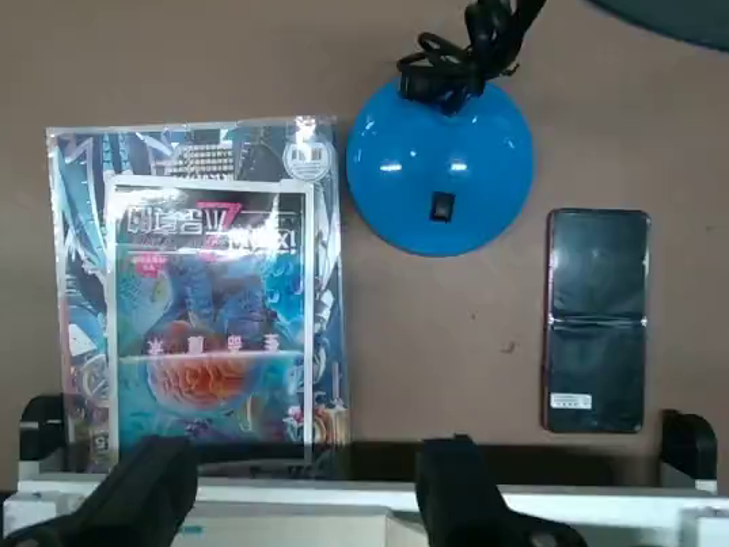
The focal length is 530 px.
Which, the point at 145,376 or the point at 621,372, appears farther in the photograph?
the point at 621,372

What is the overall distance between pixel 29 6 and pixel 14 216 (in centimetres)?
15.9

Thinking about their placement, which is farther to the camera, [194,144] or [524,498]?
[194,144]

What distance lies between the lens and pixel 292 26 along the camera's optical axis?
15.46 inches

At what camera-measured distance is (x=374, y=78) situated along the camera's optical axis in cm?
39.6

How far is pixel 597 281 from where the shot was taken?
39.9cm

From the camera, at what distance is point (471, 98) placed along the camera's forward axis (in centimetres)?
38.6

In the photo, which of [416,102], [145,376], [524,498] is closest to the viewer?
[524,498]

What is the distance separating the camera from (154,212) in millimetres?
350

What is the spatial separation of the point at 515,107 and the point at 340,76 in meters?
0.131

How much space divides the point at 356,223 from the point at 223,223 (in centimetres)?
9.8

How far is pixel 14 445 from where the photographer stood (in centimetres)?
38.8

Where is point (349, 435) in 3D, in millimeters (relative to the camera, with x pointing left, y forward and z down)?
(11, 392, 122)

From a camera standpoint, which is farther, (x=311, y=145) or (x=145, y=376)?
(x=311, y=145)

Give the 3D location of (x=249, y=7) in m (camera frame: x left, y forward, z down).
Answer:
(0.087, 0.391, -0.199)

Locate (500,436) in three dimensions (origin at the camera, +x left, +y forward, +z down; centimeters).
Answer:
(-10.3, 40.3, 12.5)

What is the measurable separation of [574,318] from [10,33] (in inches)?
18.72

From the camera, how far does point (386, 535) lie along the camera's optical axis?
270mm

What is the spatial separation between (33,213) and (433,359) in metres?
0.324

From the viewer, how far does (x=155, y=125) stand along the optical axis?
384 millimetres

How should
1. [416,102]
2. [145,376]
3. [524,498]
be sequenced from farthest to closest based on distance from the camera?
1. [416,102]
2. [145,376]
3. [524,498]

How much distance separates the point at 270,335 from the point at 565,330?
0.219 m

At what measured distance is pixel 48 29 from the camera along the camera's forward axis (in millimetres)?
385
